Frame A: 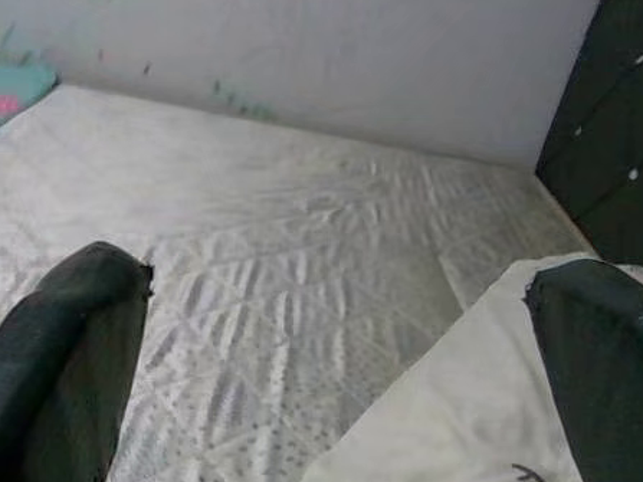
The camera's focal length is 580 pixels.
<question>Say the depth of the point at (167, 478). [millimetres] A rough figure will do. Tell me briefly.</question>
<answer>527 millimetres, roughly.</answer>
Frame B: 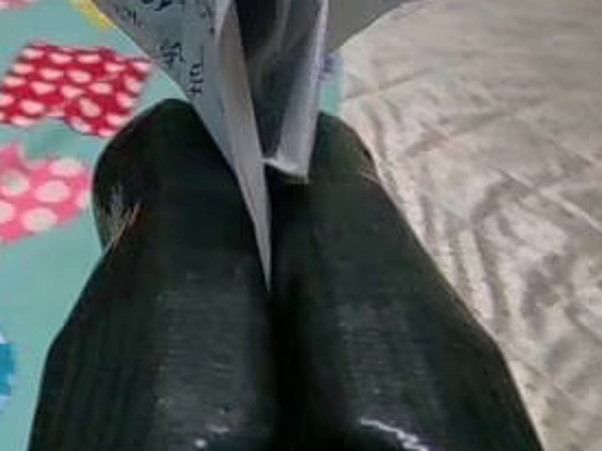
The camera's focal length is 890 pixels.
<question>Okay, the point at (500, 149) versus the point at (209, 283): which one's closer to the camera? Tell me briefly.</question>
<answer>The point at (209, 283) is nearer.</answer>
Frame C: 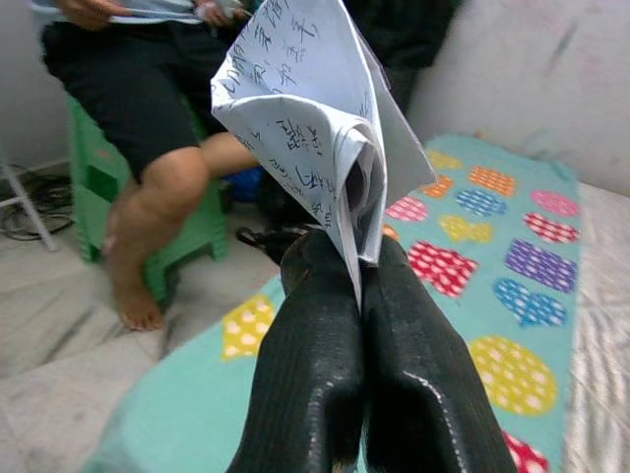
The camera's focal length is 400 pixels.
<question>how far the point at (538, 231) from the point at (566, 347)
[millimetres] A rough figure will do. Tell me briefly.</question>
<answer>Looks like 369 millimetres.</answer>
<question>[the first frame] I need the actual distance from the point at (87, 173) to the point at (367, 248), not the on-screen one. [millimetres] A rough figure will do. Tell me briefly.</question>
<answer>Best guess: 519 millimetres.</answer>
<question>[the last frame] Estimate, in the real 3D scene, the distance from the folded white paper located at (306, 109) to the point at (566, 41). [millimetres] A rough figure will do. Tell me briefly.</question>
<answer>It's about 1378 millimetres.</answer>
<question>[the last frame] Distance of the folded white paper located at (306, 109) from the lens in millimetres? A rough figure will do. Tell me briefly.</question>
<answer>Roughly 85 millimetres from the viewpoint.</answer>
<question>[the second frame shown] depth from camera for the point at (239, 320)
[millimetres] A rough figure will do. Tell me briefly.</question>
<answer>The depth is 63 millimetres.</answer>
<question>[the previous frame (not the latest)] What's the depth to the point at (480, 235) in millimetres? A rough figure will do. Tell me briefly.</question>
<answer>748 millimetres.</answer>
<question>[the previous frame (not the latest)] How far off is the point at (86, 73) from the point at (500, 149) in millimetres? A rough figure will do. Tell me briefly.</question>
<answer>Roughly 390 millimetres in a straight line.</answer>
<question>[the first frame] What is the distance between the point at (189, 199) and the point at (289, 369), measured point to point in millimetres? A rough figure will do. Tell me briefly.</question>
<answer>441 millimetres</answer>
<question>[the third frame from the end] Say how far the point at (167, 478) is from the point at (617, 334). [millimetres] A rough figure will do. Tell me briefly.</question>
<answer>About 526 millimetres.</answer>
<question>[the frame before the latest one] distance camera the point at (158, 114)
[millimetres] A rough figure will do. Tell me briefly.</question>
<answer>Approximately 89 millimetres.</answer>
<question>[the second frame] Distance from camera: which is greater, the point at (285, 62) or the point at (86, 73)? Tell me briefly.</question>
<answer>The point at (86, 73), I'd say.</answer>
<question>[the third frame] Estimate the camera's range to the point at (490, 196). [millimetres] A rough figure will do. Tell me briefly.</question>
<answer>Close to 1017 millimetres.</answer>
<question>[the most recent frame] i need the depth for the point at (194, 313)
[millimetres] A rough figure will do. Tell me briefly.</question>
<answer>1060 millimetres from the camera.</answer>
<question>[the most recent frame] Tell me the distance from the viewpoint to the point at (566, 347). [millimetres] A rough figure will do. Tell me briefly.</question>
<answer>Roughly 625 millimetres from the viewpoint.</answer>
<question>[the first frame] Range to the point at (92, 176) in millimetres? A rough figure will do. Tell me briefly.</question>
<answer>Around 1027 millimetres.</answer>
